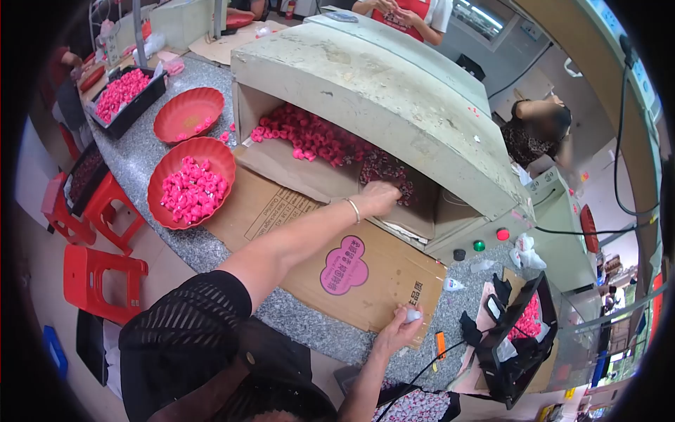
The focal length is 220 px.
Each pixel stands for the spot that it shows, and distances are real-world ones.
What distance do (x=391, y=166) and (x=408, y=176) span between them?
0.196 ft

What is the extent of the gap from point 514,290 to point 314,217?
75.5cm

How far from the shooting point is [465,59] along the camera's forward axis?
2066 mm

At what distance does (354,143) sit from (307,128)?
140mm

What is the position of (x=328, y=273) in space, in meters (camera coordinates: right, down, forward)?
(-0.040, 0.138, 0.450)

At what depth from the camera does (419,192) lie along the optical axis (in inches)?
23.28

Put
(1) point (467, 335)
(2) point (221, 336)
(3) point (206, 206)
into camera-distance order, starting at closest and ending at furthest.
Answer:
(2) point (221, 336), (3) point (206, 206), (1) point (467, 335)

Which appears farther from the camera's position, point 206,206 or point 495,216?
point 206,206

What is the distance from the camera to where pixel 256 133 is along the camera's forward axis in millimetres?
512

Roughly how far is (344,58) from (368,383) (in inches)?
24.85

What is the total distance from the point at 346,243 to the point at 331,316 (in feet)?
0.558

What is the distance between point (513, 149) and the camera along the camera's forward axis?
108.4cm

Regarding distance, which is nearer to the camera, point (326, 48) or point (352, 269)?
point (326, 48)

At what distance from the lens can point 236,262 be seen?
0.241m

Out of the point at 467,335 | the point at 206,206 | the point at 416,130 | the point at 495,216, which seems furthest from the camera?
the point at 467,335

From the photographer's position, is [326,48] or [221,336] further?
[326,48]

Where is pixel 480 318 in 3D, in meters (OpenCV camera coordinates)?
(0.401, 0.331, 0.500)

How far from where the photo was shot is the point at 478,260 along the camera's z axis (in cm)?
58.4

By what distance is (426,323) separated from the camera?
1.507 feet

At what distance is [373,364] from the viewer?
353 millimetres

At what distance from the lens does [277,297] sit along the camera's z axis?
40.5cm

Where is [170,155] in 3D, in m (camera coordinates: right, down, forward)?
(-0.459, -0.140, 0.407)

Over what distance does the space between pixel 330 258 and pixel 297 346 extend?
266 mm
